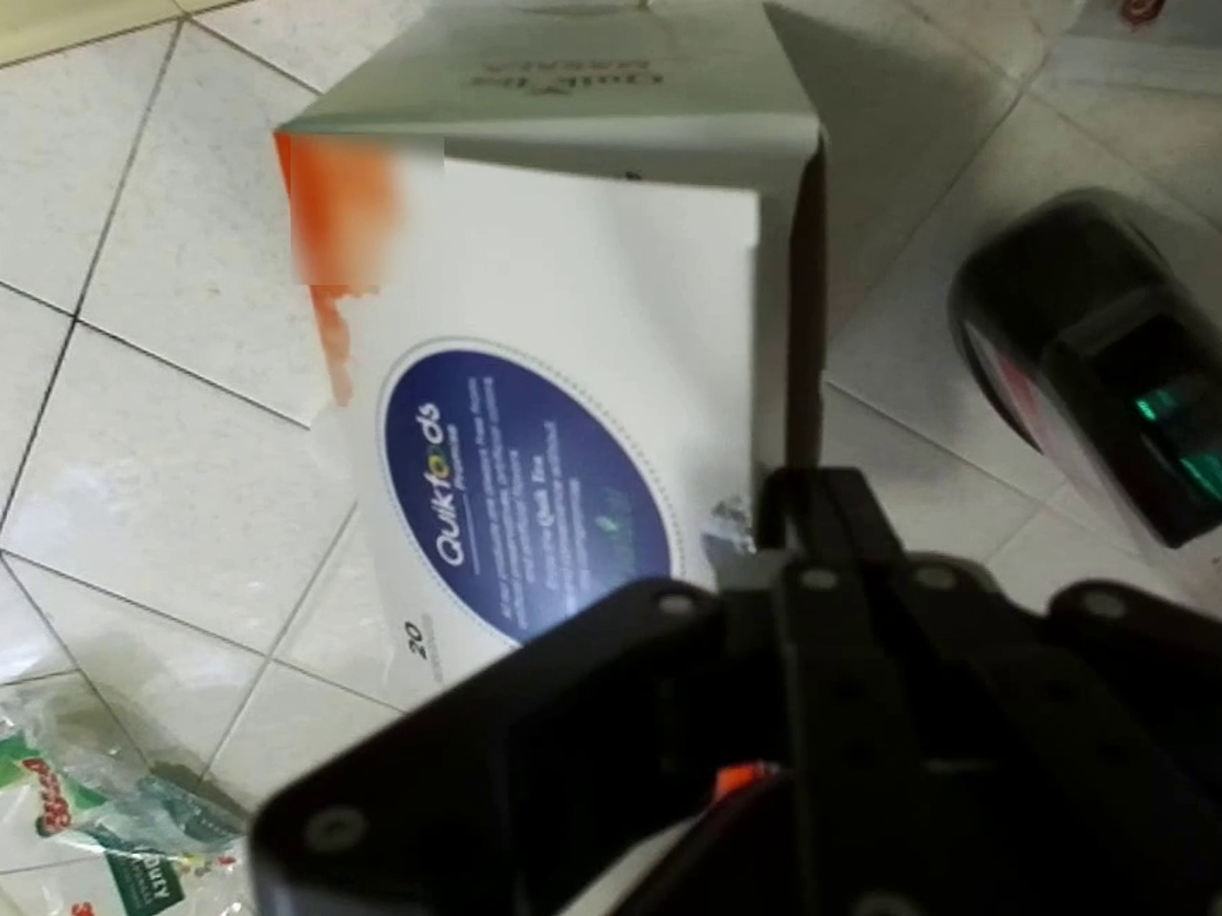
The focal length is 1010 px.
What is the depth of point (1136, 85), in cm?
29.9
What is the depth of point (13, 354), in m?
0.34
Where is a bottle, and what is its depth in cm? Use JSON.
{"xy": [1175, 399], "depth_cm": 24.3}
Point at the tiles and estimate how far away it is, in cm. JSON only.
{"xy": [166, 469], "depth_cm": 36.4}
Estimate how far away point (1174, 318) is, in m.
0.25
